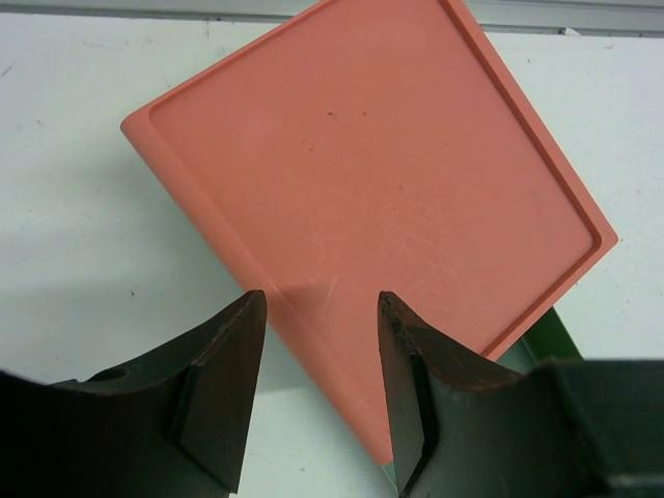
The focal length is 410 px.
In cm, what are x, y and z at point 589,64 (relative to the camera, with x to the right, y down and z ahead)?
(26.8, -20.0, 42.1)

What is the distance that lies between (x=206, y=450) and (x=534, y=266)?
197 mm

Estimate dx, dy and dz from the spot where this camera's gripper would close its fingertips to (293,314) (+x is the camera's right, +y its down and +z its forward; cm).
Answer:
(-1.3, 1.1, 3.7)

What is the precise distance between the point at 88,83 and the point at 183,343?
305 mm

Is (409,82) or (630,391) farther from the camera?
(409,82)

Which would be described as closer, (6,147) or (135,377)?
(135,377)

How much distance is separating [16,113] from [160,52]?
4.53 inches

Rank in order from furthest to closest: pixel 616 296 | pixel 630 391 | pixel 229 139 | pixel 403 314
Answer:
pixel 616 296 → pixel 229 139 → pixel 403 314 → pixel 630 391

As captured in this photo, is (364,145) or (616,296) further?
(616,296)

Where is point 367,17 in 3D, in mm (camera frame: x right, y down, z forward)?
(17, -122, 206)

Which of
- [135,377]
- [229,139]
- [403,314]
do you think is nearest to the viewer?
[135,377]

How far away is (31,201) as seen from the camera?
0.297 m

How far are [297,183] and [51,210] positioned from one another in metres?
0.220

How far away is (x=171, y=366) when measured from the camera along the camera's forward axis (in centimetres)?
7.9

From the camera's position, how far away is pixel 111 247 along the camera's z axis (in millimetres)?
307

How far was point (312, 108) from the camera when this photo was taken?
19.7cm

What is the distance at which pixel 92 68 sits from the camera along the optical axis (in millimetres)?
310

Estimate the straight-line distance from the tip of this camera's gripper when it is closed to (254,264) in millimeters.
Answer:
47

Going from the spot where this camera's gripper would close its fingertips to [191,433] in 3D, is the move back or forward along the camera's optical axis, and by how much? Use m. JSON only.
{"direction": "back", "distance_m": 0.074}

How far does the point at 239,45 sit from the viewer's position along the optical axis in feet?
1.106

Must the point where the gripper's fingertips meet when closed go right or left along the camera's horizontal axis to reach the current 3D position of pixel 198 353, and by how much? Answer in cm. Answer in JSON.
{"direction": "left", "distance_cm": 2.4}

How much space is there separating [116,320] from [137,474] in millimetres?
279

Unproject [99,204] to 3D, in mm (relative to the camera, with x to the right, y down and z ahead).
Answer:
(-180, -38, 307)

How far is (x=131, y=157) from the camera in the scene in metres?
0.314

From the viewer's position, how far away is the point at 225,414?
3.84 inches

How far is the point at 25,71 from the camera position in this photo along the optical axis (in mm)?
299

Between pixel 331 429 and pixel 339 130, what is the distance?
0.813 ft
